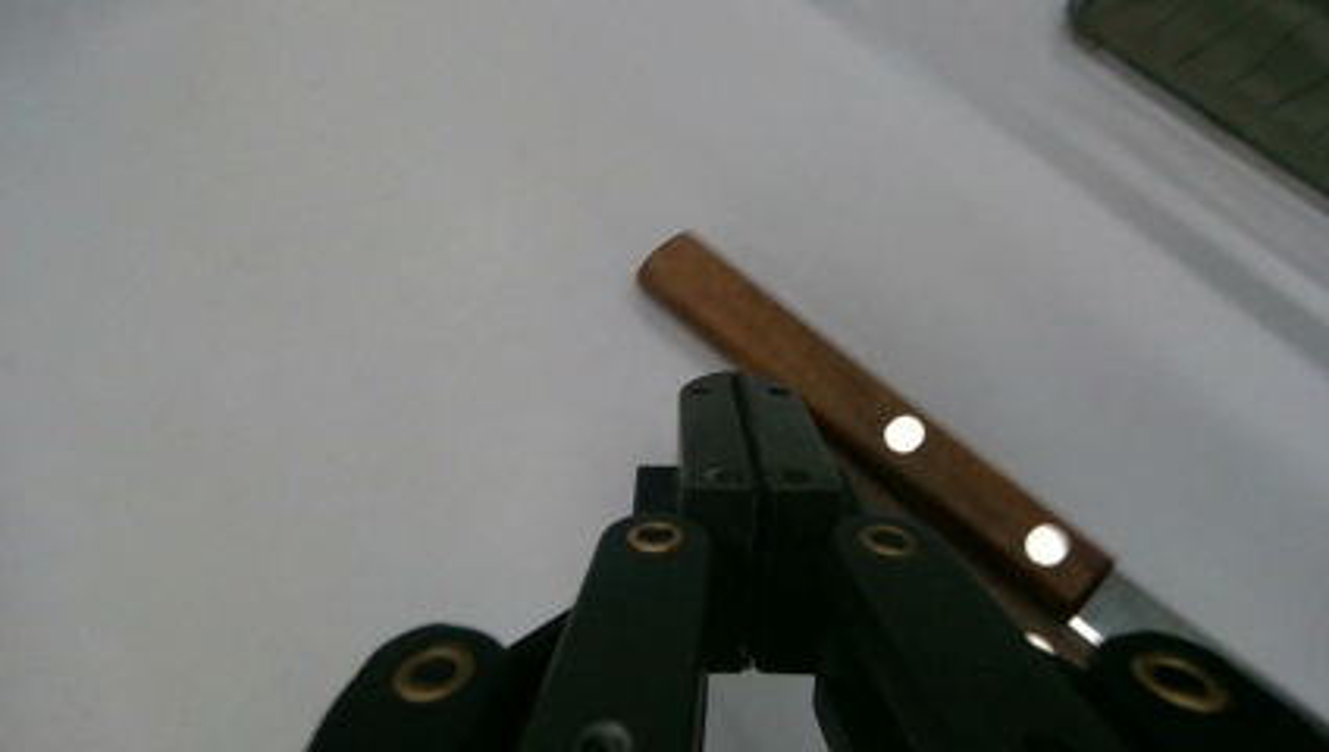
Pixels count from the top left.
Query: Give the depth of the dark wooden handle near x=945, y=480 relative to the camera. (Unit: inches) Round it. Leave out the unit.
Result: 4
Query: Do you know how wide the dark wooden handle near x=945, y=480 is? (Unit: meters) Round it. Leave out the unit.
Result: 0.01
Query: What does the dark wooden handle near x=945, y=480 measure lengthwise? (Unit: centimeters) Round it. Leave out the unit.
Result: 10
